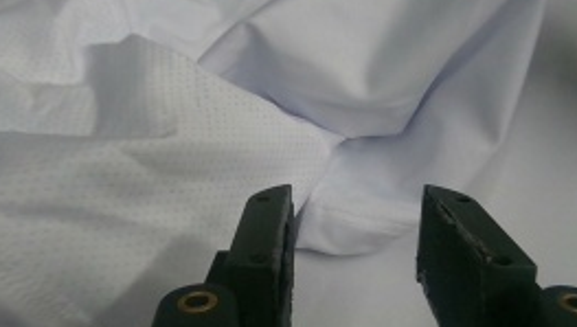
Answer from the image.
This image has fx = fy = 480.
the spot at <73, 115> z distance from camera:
6 inches.
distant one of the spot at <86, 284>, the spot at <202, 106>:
The spot at <202, 106>.
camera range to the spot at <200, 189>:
5 inches.
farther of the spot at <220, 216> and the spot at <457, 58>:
The spot at <457, 58>.
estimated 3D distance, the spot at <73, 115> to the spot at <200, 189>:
2 inches.
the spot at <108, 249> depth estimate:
5 inches.
